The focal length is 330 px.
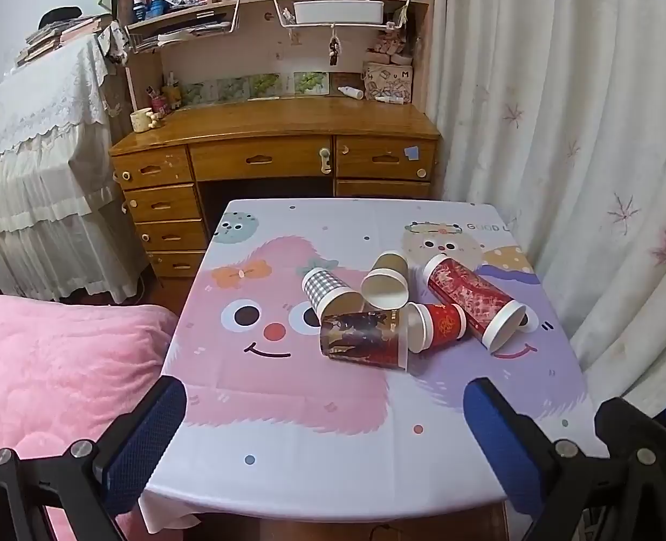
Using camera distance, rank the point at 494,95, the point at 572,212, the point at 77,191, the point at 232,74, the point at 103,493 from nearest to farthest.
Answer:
the point at 103,493
the point at 572,212
the point at 494,95
the point at 77,191
the point at 232,74

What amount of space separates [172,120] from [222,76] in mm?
362

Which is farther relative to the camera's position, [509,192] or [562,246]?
[509,192]

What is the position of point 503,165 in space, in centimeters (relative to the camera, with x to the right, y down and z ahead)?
(47.5, -29.5, 80.3)

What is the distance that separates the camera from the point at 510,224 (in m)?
0.787

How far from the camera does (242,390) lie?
1.616 ft

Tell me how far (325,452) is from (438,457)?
0.546 ft

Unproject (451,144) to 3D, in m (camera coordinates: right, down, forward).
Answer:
(0.412, -0.438, 1.044)

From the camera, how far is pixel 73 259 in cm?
130.1

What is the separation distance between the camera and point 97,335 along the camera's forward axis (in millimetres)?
697

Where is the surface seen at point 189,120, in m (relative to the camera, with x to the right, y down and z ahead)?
(-0.641, -0.683, 1.285)

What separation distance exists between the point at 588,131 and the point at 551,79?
150 millimetres

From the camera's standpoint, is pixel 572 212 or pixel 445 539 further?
pixel 445 539

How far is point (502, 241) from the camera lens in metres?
0.777

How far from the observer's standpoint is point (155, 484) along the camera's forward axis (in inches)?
14.02

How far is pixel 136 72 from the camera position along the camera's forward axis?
3.612 ft

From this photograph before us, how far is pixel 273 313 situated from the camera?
1.997 feet

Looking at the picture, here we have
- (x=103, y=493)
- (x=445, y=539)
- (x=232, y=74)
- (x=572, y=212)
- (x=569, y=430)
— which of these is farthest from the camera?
(x=232, y=74)

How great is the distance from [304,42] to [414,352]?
1.537 meters

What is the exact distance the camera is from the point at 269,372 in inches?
20.40

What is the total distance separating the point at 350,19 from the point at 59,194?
1.425 m

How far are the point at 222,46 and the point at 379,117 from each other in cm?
90.0

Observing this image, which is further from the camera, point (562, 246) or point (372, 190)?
point (372, 190)
